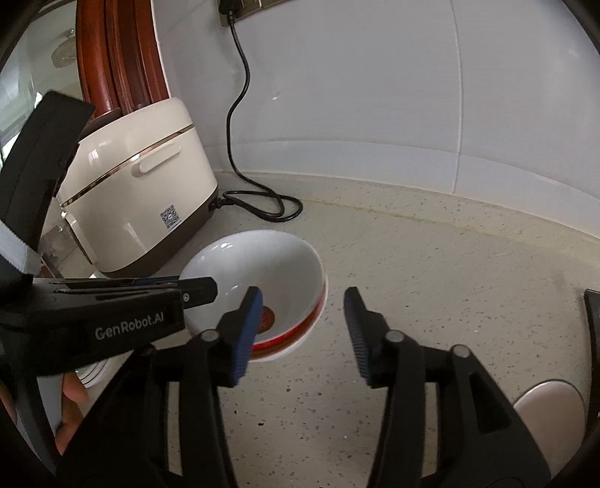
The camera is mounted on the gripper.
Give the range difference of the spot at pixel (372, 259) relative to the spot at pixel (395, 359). 17.8 centimeters more distance.
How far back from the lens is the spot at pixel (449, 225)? Around 26.1 centimeters.
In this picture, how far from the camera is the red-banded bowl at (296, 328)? That's 13.2 centimeters.
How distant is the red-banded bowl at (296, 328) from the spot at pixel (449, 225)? Around 24.5 centimeters, point to point.
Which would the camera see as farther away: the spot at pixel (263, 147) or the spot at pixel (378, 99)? The spot at pixel (263, 147) is the farther one.
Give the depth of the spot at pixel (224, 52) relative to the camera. 27.0 centimeters.
